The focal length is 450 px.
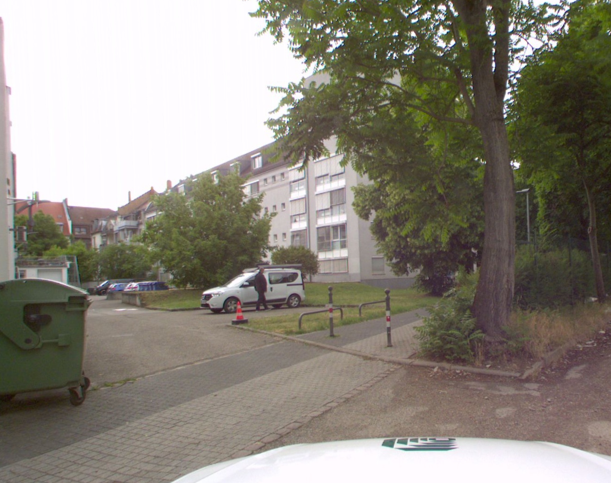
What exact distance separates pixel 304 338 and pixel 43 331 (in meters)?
4.96

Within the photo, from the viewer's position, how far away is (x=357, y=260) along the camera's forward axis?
38.7 m

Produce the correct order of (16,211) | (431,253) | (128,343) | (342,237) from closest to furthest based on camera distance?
(128,343), (16,211), (431,253), (342,237)

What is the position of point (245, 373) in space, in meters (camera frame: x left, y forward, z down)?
(0.80, 6.92, 1.91)

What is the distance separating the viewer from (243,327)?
40.9ft

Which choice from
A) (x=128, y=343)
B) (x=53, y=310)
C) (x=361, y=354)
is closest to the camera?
(x=53, y=310)

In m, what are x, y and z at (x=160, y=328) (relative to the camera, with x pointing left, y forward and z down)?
(3.85, 13.94, 2.44)

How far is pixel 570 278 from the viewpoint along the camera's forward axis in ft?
34.8

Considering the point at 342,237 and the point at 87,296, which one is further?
the point at 342,237

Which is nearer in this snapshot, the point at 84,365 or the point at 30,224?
the point at 84,365

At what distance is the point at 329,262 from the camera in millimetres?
41917

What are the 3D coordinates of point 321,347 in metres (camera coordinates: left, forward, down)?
(-0.37, 8.77, 2.01)

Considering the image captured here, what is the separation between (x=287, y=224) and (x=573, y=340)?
1633 inches

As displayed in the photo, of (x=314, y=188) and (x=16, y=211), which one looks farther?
(x=314, y=188)

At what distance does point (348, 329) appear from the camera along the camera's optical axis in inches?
422

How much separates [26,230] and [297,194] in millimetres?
30198

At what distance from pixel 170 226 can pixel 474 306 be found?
101 feet

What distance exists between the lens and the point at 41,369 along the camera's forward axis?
5.69 meters

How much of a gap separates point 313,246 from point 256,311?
25.4 meters

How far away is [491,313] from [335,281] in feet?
115

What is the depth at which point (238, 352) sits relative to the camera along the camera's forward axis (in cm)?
882

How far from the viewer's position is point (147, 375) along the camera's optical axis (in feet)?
24.3

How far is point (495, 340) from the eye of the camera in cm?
612
